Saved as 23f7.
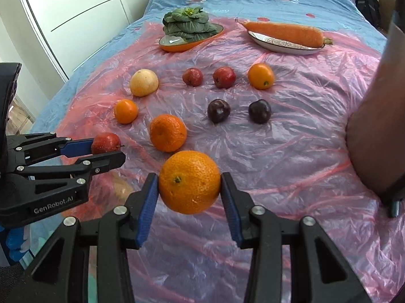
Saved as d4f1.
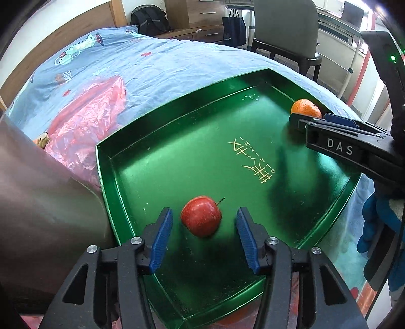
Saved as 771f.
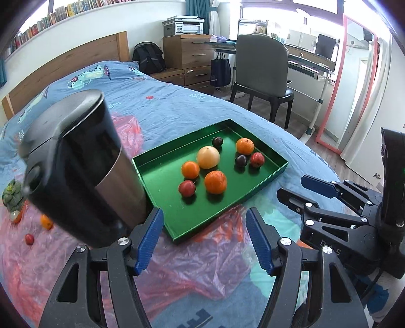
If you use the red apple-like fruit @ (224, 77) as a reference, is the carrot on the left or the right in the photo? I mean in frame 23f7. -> right
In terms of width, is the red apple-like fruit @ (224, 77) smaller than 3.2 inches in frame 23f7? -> Yes.
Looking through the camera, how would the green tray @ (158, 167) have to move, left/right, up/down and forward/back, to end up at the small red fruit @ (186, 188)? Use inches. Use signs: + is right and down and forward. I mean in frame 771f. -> [3.0, 1.7, -2.8]
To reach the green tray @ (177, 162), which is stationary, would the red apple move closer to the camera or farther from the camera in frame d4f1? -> farther
